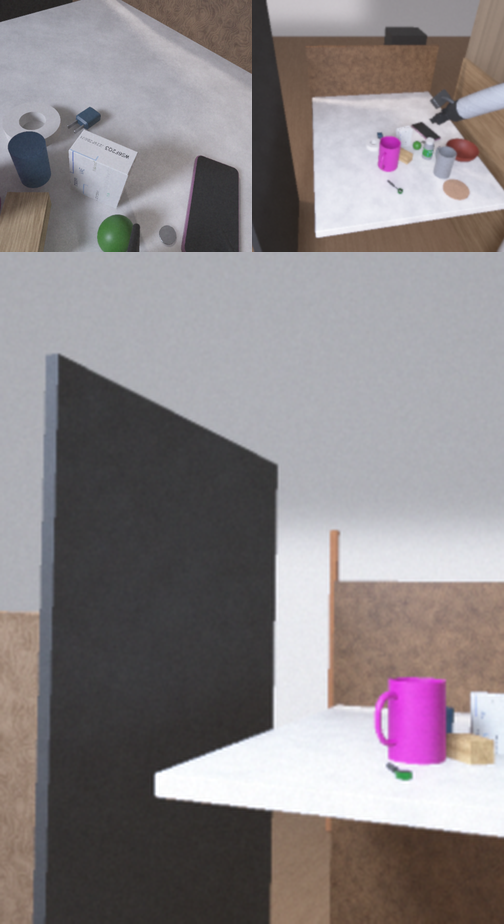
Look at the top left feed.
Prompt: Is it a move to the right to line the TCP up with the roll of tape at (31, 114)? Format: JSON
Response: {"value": false}

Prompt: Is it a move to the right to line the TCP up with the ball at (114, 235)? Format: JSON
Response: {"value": false}

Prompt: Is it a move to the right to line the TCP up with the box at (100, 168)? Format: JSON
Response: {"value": false}

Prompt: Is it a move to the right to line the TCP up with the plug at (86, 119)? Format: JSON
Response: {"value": false}

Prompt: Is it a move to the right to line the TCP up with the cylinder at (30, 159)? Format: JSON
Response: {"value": false}

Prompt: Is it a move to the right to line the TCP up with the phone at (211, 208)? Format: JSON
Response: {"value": true}

